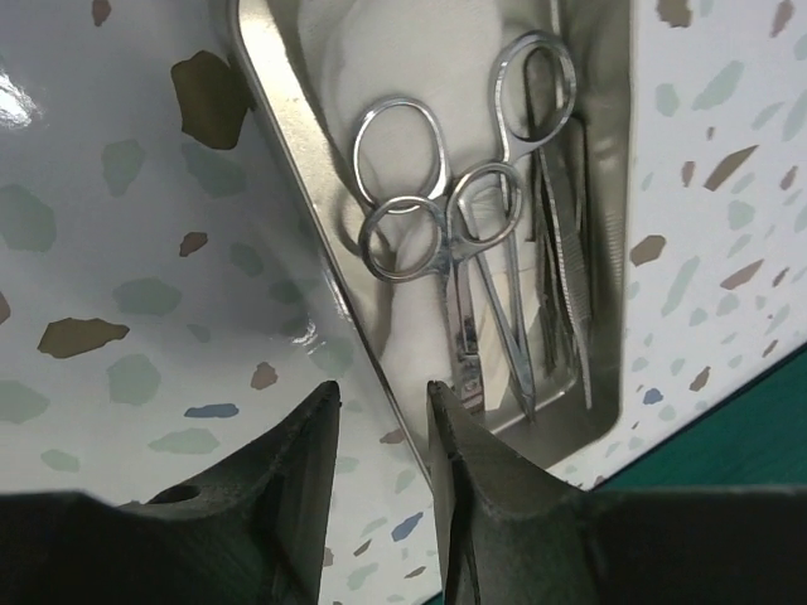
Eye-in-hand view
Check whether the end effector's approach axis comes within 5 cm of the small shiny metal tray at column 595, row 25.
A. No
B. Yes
A
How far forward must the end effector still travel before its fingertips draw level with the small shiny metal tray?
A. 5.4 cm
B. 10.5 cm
A
